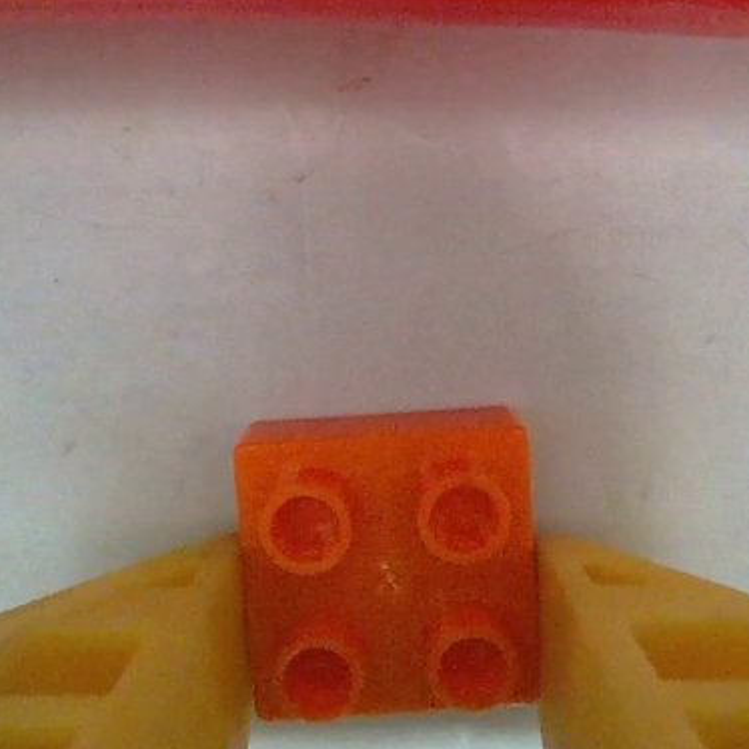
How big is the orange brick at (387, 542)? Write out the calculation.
Real size: about 3.2 cm
Edge pixels: (379, 415), (398, 710)
Size in the image = sqrt((398 - 379)^2 + (710 - 415)^2) = 296 px
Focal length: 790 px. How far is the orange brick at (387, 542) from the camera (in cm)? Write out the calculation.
Distance from the camera = focal length * real size / size in the image = 790 * 3.2 / 296 = 8.5 cm
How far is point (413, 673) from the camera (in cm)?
8.5
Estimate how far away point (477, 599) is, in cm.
8.4
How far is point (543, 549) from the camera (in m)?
0.09
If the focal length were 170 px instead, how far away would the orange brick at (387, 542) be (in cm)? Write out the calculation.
Distance from the camera = focal length * real size / size in the image = 170 * 3.2 / 296 = 1.8 cm
